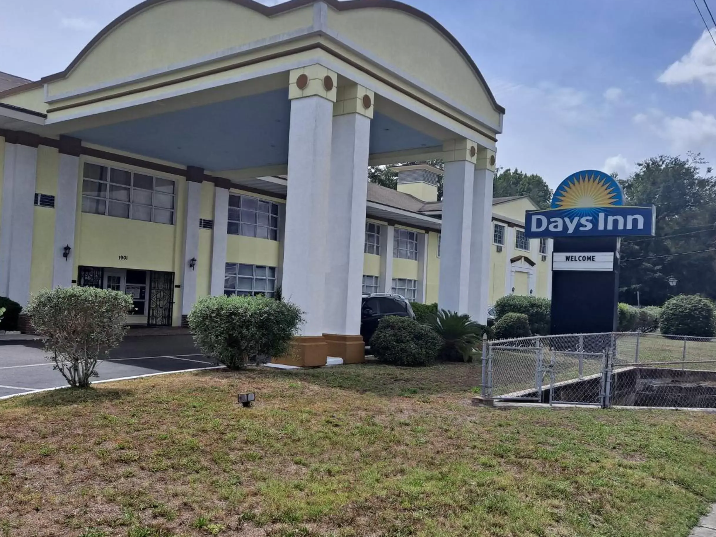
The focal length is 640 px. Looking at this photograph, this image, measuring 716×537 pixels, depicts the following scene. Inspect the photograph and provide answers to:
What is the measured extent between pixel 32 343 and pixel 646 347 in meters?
16.3

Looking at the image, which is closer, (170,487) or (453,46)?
(170,487)

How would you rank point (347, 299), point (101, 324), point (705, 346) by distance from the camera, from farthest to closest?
1. point (705, 346)
2. point (347, 299)
3. point (101, 324)

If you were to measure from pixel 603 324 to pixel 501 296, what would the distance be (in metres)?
21.3

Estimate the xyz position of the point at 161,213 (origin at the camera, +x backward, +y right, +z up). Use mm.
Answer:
(-23818, -7274, 2024)

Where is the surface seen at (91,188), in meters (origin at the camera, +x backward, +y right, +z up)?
(-21.57, -8.92, 2.68)

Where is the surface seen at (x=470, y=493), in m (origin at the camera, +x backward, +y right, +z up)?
(-5.46, 0.97, -1.93)

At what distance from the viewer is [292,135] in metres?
13.3

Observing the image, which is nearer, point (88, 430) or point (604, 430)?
point (88, 430)

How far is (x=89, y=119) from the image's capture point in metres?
18.3

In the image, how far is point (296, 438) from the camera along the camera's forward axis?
22.4ft

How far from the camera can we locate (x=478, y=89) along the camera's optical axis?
19161 mm

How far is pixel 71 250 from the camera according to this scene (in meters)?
20.3

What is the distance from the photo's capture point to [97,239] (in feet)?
70.7

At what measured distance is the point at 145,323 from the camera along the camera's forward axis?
24101mm

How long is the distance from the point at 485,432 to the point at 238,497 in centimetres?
376

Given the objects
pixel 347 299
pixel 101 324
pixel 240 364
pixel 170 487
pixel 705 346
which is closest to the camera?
pixel 170 487

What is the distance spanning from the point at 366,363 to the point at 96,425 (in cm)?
821

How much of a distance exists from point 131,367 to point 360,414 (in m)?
5.82

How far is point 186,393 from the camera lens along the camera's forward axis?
857 centimetres

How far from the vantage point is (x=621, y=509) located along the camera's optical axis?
213 inches

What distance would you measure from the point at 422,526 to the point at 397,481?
3.32 ft

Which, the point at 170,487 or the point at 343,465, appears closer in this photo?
the point at 170,487
